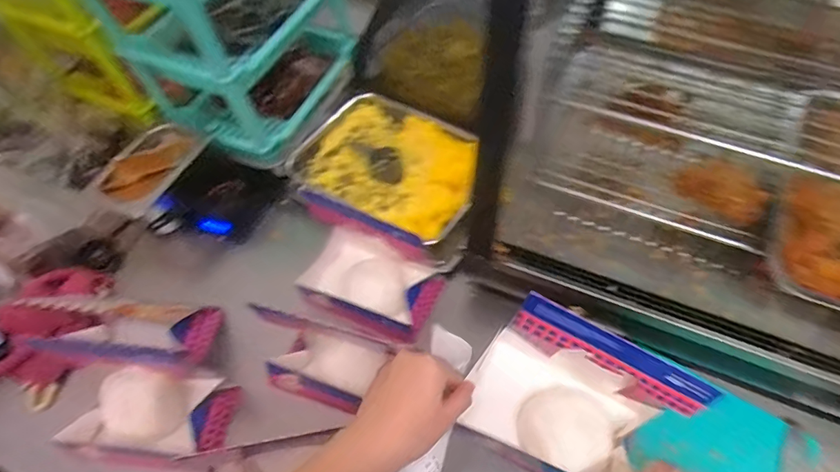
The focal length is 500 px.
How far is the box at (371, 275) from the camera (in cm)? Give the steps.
Edge pixels: (309, 210), (444, 278)
Actual size ≈ 20.8 cm
Apparent size = √((444 - 309)² + (278 - 210)²) = 151 px
Depth = focal length × actual size / apparent size = 500 × 20.8 / 151 = 68.9 cm
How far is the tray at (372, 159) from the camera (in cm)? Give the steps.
Edge pixels: (305, 141), (467, 210)
Actual size ≈ 29.2 cm
Apparent size = √((467 - 305)² + (210 - 141)²) = 176 px
Depth = focal length × actual size / apparent size = 500 × 29.2 / 176 = 83.0 cm
